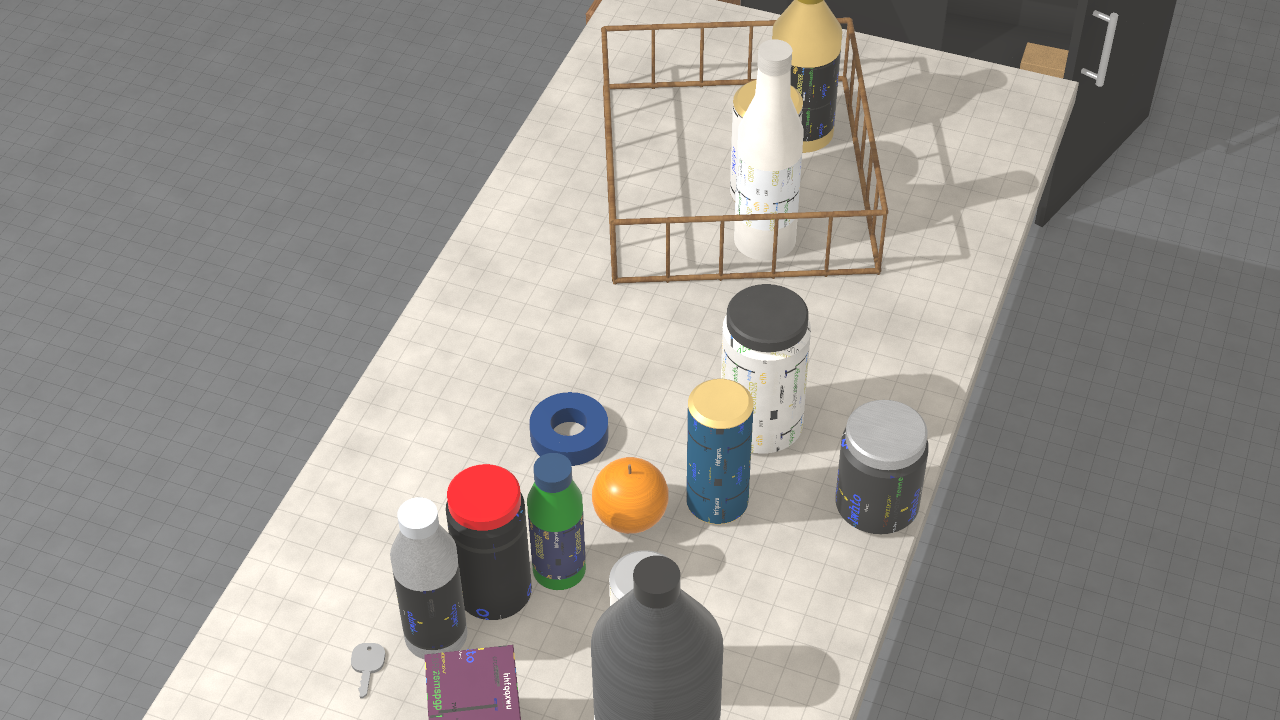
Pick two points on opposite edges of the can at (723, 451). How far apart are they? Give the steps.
Actual span ≈ 5.1 cm
Edges: (687, 450), (750, 452)
Span in the image = sqrt((750 - 687)^2 + (452 - 450)^2) = 63 px
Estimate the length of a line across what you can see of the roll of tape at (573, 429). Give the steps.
Actual span ≈ 6.7 cm
Edges: (530, 429), (607, 429)
Span in the image = 607 - 530 = 77 px
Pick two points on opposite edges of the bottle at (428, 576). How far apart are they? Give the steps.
Actual span ≈ 4.9 cm
Edges: (395, 582), (459, 571)
Span in the image = sqrt((459 - 395)^2 + (582 - 571)^2) = 65 px
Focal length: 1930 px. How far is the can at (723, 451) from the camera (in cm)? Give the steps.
Depth = focal length * actual span / span in the image = 1930 * 5.1 / 63 = 156.2 cm
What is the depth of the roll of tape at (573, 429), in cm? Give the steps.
Depth = focal length * actual span / span in the image = 1930 * 6.7 / 77 = 167.9 cm
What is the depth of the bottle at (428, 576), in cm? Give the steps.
Depth = focal length * actual span / span in the image = 1930 * 4.9 / 65 = 145.5 cm
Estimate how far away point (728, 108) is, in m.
2.00
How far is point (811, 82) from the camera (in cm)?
188.5
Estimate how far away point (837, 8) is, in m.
3.17
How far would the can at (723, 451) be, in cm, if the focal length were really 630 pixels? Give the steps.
Depth = focal length * actual span / span in the image = 630 * 5.1 / 63 = 51.0 cm
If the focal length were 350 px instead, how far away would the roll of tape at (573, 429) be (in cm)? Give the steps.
Depth = focal length * actual span / span in the image = 350 * 6.7 / 77 = 30.5 cm
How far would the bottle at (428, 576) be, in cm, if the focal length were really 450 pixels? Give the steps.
Depth = focal length * actual span / span in the image = 450 * 4.9 / 65 = 33.9 cm
